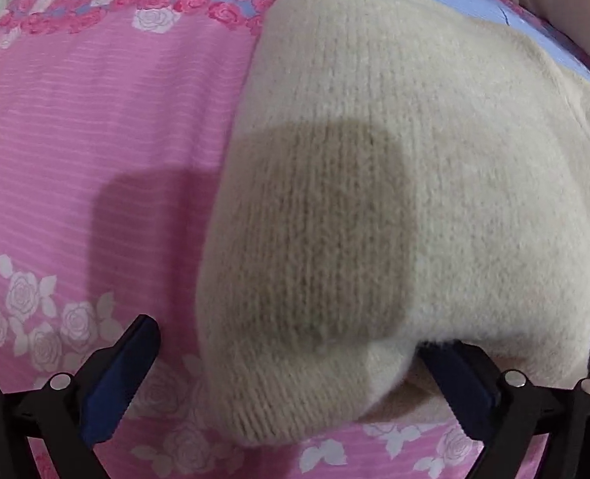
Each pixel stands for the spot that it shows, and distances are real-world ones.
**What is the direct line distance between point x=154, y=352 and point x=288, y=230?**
7.9 centimeters

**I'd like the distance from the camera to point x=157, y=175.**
12.7 centimeters

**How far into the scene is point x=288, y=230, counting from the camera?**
6.1 centimeters

